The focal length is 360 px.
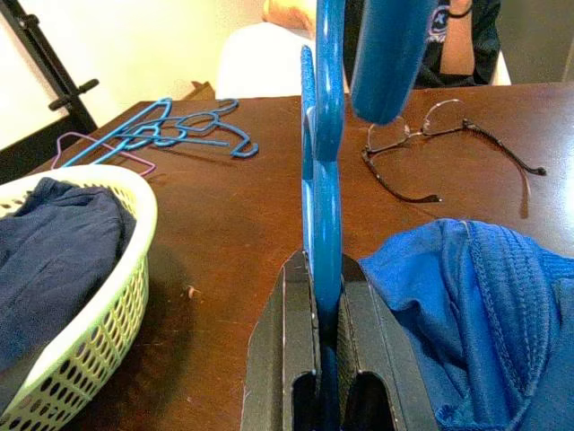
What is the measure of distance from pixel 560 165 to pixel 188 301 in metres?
0.38

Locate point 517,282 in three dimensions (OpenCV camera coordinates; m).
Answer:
(0.129, 0.038, 0.198)

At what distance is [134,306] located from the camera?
0.28 meters

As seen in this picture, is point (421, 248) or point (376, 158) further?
point (376, 158)

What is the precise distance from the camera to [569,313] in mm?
169

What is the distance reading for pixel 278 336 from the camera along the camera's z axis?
0.245 feet

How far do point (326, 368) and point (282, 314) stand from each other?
16mm

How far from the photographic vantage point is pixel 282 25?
0.79 metres

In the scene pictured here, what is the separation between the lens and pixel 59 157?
2.229 ft

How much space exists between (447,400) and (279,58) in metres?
0.76

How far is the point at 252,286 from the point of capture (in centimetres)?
32.8

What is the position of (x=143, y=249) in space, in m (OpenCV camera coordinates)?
(-0.098, 0.026, 0.258)

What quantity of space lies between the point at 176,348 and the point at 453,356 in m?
0.21

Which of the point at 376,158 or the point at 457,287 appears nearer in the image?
the point at 457,287

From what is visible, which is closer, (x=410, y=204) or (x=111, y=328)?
(x=111, y=328)

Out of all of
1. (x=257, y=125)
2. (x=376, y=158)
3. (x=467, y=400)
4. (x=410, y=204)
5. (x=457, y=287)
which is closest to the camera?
(x=467, y=400)

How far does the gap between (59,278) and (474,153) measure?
0.41 m

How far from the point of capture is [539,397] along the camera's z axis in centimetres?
15.4

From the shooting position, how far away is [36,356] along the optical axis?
0.641 ft

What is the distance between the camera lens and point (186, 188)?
49.6cm

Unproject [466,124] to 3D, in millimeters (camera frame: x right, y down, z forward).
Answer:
(223, -106, 439)

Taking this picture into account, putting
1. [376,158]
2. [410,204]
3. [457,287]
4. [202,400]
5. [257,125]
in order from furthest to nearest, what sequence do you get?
[257,125] → [376,158] → [410,204] → [202,400] → [457,287]

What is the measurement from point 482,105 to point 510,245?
1.044 ft
